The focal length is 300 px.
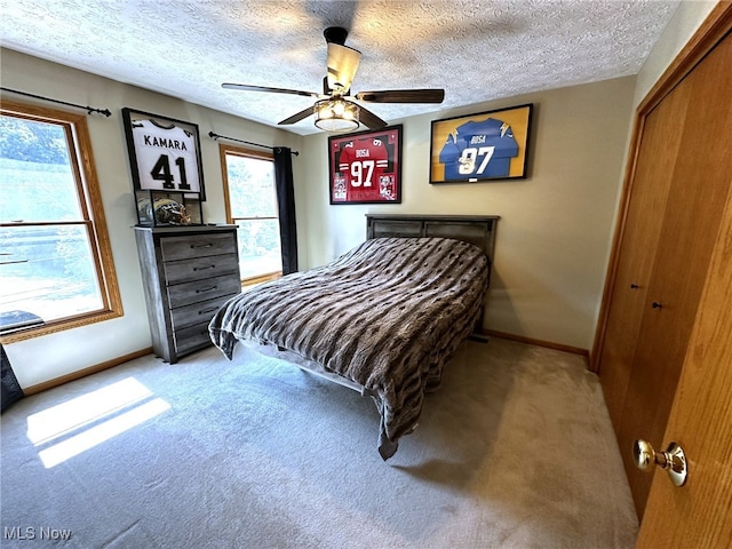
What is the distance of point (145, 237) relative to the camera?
246 centimetres

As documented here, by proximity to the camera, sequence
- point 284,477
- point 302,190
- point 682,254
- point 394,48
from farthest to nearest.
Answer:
point 302,190 → point 394,48 → point 284,477 → point 682,254

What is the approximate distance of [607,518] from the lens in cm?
131

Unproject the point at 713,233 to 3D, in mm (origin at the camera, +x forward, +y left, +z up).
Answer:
(995, -1167, 137)

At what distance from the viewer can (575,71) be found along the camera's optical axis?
226 cm

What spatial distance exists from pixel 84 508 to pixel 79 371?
1.49 metres

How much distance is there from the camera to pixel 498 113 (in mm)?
2789

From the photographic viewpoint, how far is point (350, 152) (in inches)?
148

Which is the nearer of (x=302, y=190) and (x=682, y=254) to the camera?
(x=682, y=254)

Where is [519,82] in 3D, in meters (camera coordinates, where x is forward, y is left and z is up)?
(2.46, -1.28, 1.59)

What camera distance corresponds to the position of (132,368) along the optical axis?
8.43ft

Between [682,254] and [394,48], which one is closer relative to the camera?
[682,254]

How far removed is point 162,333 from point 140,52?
2.13 m

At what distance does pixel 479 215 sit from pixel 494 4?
1792 mm

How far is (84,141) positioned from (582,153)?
4.05 metres

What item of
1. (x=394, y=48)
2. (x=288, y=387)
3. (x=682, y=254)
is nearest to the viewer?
(x=682, y=254)

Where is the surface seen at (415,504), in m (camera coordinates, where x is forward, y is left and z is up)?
(1.40, -0.23, -1.09)

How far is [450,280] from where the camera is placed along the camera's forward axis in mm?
2551

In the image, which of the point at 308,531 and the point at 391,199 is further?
the point at 391,199

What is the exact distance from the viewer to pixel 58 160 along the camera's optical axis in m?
2.25

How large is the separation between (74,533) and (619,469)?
8.56 ft

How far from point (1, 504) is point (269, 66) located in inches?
115

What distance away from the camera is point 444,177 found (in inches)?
125
